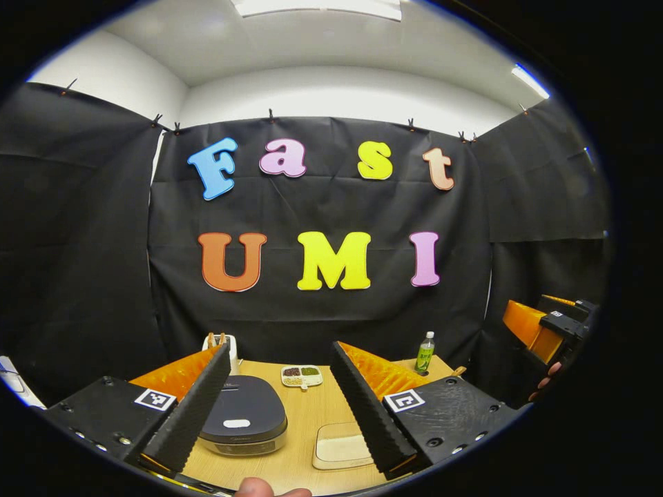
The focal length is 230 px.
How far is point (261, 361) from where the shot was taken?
0.867 m

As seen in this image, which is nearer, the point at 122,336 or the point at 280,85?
the point at 122,336

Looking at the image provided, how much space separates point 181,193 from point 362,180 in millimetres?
887

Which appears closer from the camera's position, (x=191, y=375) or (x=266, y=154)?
(x=191, y=375)

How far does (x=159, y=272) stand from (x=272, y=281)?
56.4cm

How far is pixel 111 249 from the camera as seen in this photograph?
1.869 feet

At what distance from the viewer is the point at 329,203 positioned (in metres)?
0.970

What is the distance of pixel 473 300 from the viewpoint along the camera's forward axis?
0.906m

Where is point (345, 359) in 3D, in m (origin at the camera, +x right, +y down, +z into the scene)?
(0.011, 0.074, 0.115)

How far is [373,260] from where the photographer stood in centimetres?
98.5

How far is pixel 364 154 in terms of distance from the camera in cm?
101.5

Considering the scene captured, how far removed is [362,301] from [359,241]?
0.991 feet

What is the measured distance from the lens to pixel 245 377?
0.424 metres

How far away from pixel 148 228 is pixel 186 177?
1.145 feet

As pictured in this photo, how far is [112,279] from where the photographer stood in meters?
0.567

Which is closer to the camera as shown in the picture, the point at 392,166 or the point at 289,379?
the point at 289,379

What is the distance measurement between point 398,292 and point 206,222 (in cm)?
95.0

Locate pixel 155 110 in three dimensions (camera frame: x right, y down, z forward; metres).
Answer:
(-1.058, -1.058, 0.798)

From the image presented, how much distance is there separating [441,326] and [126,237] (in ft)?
5.022

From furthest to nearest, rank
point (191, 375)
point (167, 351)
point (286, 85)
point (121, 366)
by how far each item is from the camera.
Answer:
point (286, 85), point (167, 351), point (121, 366), point (191, 375)

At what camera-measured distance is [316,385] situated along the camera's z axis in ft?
2.069

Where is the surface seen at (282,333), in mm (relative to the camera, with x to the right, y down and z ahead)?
(-208, 431, 901)

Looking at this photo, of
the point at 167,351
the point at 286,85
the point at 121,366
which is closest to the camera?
the point at 121,366
